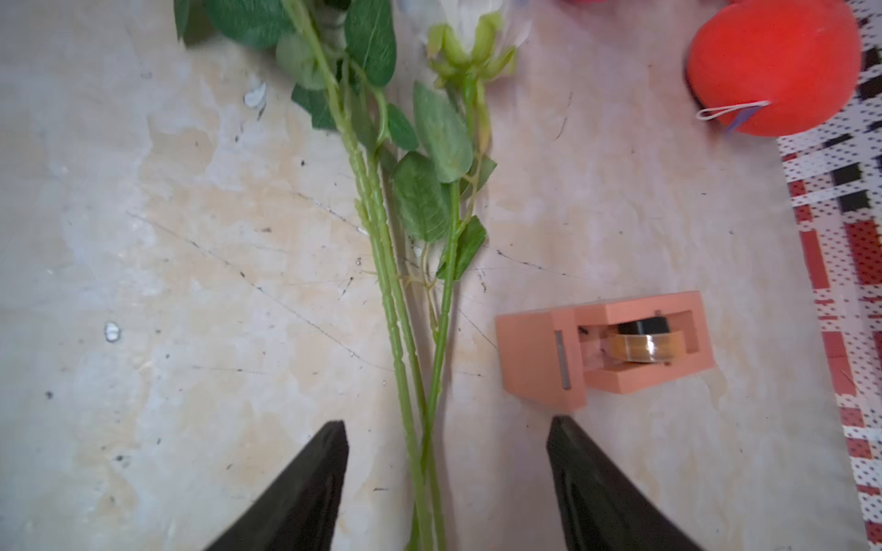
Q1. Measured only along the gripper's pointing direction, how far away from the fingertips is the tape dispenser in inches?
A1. 3.1 inches

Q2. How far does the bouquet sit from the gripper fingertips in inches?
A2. 3.4 inches

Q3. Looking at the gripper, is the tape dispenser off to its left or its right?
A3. Right

